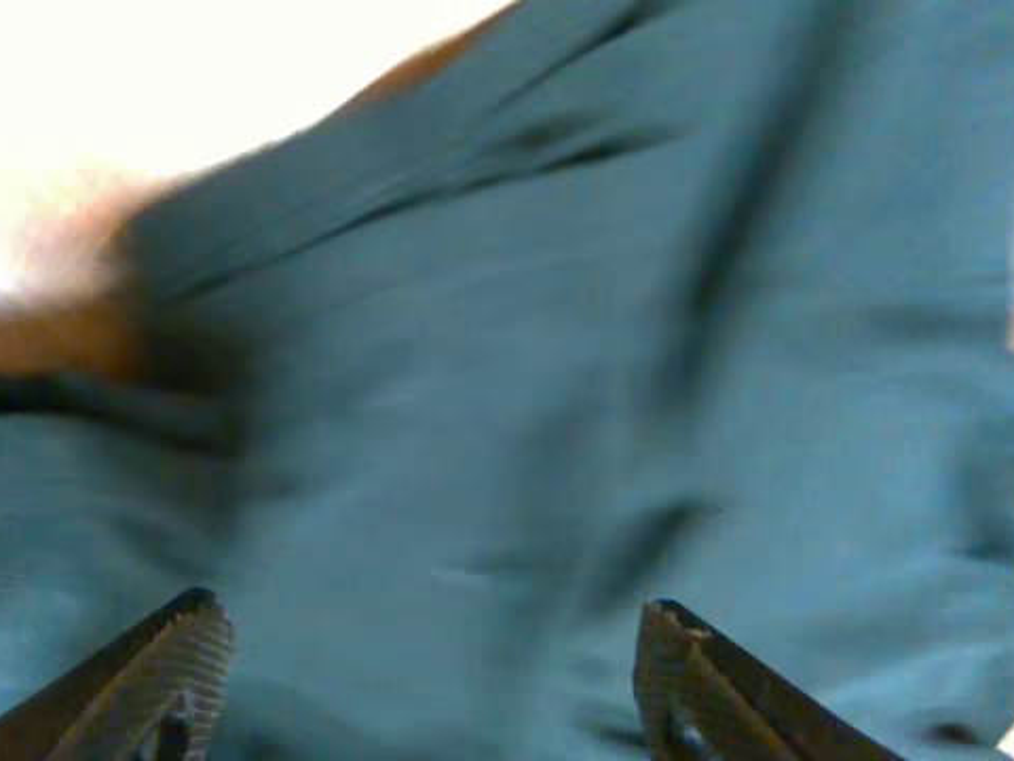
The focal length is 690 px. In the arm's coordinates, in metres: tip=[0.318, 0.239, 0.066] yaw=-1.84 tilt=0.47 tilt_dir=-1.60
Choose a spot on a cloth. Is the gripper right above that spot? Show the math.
Cloth: at (579, 316)
Where the gripper would land: (293, 438)
Error right in the image: about 0.077 m
Error up in the image: about 0.020 m
Image right, in the arm's axes = (cos(yaw), sin(yaw)) = (cos(-1.84), sin(-1.84)) = (-0.266, -0.964)
Image up, in the arm's axes = (-sin(yaw), cos(yaw)) = (0.964, -0.266)
Move = error right * image right + error up * image up = 0.077 * (-0.266, -0.964) + 0.020 * (0.964, -0.266) = (-0.001, -0.080) m
Goal = tip + move = (0.318, 0.239) + (-0.001, -0.080) = (0.317, 0.159) m
Length of the move = sqrt((-0.001)^2 + (-0.080)^2) = 0.080 m
Lined up (within 0.02 m)? 0.080 >= 0.02, so no
